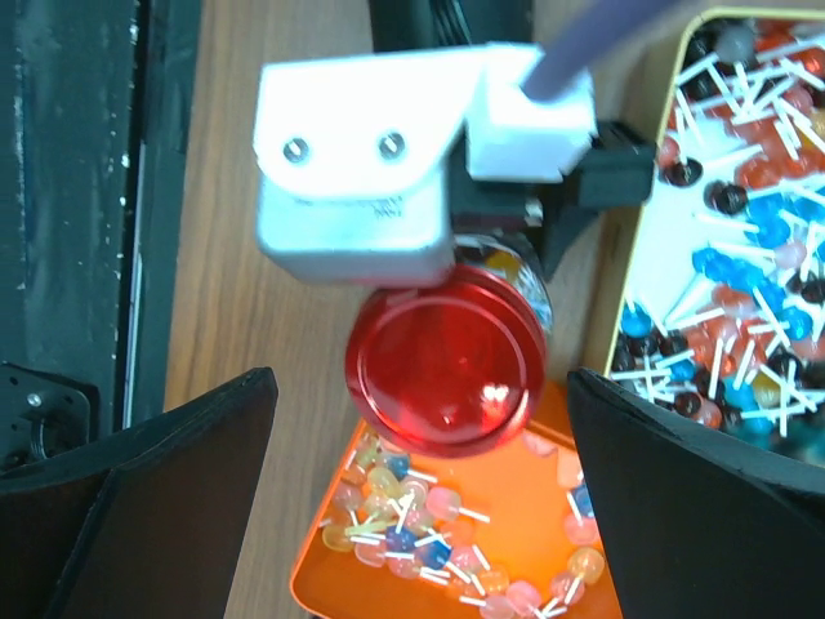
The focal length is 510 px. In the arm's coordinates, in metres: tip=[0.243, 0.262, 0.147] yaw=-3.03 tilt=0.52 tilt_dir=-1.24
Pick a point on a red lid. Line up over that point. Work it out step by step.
Red lid: at (445, 370)
Where the gripper would land: (419, 372)
Offset right in the picture ≈ 0.008 m
Offset up in the picture ≈ 0.001 m
Picture right, in the arm's axes = (cos(yaw), sin(yaw)) = (cos(-3.03), sin(-3.03)) = (-0.994, -0.111)
Picture up, in the arm's axes = (-sin(yaw), cos(yaw)) = (0.111, -0.994)
Move = offset right × picture right + offset up × picture up = 0.008 × (-0.994, -0.111) + 0.001 × (0.111, -0.994) = (-0.008, -0.002) m
New position = tip + move = (0.243, 0.262) + (-0.008, -0.002) = (0.235, 0.260) m
Length of the move = √((-0.008)² + (-0.002)²) = 0.008 m
Lined up to begin with (within 0.02 m)? 0.008 < 0.02, so yes
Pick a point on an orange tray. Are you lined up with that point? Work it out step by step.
Orange tray: at (514, 517)
Where the gripper would land: (419, 372)
Offset right in the picture ≈ 0.044 m
Offset up in the picture ≈ -0.169 m
Picture right, in the arm's axes = (cos(yaw), sin(yaw)) = (cos(-3.03), sin(-3.03)) = (-0.994, -0.111)
Picture up, in the arm's axes = (-sin(yaw), cos(yaw)) = (0.111, -0.994)
Move = offset right × picture right + offset up × picture up = 0.044 × (-0.994, -0.111) + (-0.169) × (0.111, -0.994) = (-0.062, 0.163) m
New position = tip + move = (0.243, 0.262) + (-0.062, 0.163) = (0.181, 0.425) m
Length of the move = √((-0.062)² + 0.163²) = 0.174 m
Lined up (within 0.02 m)? 0.174 ≥ 0.02, so no
